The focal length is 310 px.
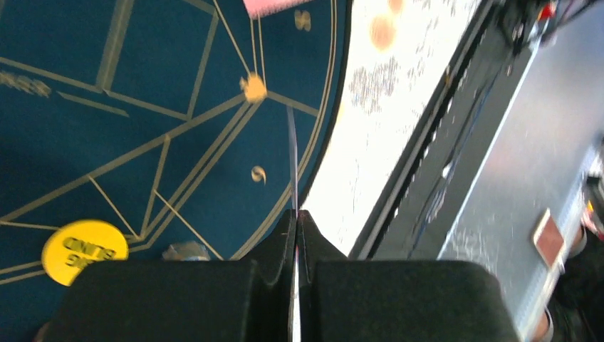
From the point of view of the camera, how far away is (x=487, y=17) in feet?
1.392

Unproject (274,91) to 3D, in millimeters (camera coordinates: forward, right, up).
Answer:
(281, -26, 76)

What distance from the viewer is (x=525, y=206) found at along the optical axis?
1.840ft

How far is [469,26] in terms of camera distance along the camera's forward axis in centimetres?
41.0

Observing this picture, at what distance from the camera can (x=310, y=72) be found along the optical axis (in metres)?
0.296

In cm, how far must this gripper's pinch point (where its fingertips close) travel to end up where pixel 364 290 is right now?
11.8

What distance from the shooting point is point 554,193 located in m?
0.615

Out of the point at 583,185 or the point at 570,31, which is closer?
the point at 570,31

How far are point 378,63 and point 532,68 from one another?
0.337 metres

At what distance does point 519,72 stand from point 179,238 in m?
0.545

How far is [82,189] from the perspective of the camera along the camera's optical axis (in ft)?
0.720

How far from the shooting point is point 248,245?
29.1 centimetres

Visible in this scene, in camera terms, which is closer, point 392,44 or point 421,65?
point 392,44

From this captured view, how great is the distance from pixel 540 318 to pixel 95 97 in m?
0.898

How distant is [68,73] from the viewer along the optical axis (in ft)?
0.673

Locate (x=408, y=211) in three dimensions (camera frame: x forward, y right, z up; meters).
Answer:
(0.405, 0.139, -0.050)

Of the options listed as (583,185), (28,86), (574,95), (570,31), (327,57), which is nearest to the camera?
(28,86)

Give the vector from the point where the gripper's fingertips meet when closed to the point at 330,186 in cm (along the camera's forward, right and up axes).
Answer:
(18.5, 3.1, 0.6)

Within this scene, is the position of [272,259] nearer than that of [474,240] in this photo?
Yes

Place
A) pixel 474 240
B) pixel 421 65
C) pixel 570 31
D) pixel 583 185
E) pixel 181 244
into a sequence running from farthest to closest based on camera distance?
pixel 583 185 → pixel 570 31 → pixel 474 240 → pixel 421 65 → pixel 181 244

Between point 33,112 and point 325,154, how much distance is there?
23.6cm

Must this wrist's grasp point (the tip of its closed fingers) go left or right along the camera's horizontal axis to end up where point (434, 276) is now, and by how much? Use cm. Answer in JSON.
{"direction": "right", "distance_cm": 1.6}

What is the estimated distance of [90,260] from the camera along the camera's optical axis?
223mm

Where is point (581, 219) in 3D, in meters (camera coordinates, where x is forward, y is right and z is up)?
(0.706, 0.648, -0.104)

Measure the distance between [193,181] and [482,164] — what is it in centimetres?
42.6

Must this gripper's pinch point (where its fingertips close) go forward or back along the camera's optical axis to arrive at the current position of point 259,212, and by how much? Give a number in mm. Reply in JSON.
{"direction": "forward", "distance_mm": 143}

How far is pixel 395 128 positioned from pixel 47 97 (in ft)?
1.082
